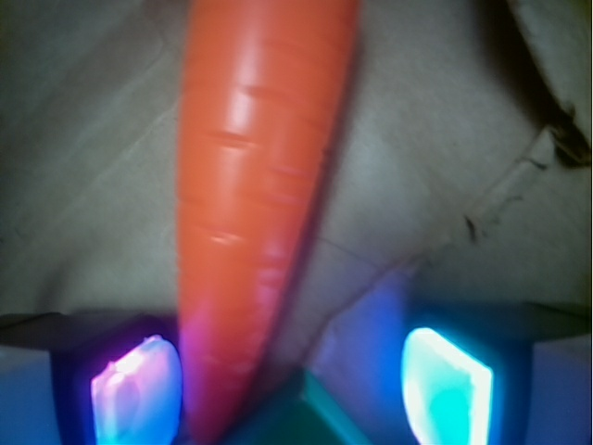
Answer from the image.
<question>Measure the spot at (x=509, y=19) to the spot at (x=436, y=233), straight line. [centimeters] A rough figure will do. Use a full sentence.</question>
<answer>Measured point to point, the spot at (x=509, y=19) and the spot at (x=436, y=233) are 6 cm apart.</answer>
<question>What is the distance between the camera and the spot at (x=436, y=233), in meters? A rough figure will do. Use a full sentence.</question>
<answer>The z-distance from the camera to the spot at (x=436, y=233) is 0.06 m.</answer>
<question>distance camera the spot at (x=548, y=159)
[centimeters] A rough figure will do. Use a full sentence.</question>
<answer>In this image, the depth of the spot at (x=548, y=159) is roughly 6 cm.</answer>
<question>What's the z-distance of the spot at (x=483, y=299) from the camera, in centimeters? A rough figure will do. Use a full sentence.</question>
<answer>From where the picture was taken, the spot at (x=483, y=299) is about 6 cm away.</answer>
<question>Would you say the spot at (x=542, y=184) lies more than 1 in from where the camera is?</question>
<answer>Yes.</answer>
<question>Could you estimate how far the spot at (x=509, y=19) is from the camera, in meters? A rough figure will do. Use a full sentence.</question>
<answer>Seen from the camera, the spot at (x=509, y=19) lies at a depth of 0.07 m.</answer>
